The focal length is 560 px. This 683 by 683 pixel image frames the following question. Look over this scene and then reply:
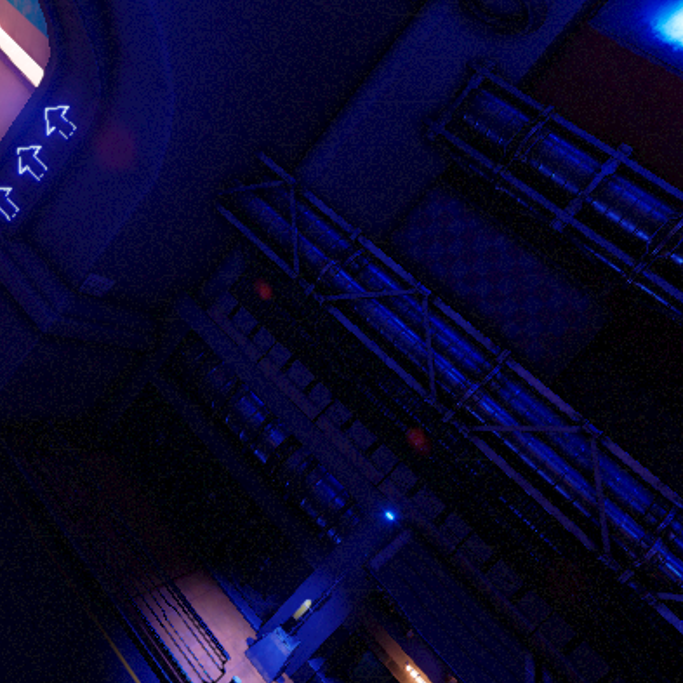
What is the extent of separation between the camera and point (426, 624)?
10509 millimetres

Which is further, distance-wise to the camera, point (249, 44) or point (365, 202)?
point (365, 202)

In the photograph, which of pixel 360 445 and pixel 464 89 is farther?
pixel 464 89

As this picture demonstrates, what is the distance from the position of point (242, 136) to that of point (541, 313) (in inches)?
414

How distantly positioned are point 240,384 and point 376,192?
7.87 metres

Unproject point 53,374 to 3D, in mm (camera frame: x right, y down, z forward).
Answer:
(-8276, 960, 15729)

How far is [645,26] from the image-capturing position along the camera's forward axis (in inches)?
739

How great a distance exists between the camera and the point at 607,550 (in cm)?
1197

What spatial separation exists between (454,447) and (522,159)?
29.4 ft

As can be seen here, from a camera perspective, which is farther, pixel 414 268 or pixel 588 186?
pixel 414 268

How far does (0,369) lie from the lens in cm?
1471

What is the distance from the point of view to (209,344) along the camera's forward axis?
17.5 meters

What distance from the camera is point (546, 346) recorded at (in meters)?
17.8

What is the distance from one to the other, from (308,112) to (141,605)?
14528 mm

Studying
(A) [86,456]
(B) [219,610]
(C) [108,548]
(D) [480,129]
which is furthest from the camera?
(D) [480,129]

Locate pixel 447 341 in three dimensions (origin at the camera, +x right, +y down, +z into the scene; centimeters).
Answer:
(279, 2, 1479)

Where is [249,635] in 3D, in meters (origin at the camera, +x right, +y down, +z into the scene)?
(-2.65, 8.41, 15.64)

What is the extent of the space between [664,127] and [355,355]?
39.8 ft

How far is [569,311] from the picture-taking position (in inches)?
693

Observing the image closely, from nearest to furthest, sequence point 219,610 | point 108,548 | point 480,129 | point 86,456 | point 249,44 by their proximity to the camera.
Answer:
point 249,44, point 108,548, point 219,610, point 86,456, point 480,129

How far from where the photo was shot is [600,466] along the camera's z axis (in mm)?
13276

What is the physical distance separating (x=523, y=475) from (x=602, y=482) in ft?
5.72

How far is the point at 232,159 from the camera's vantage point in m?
15.9
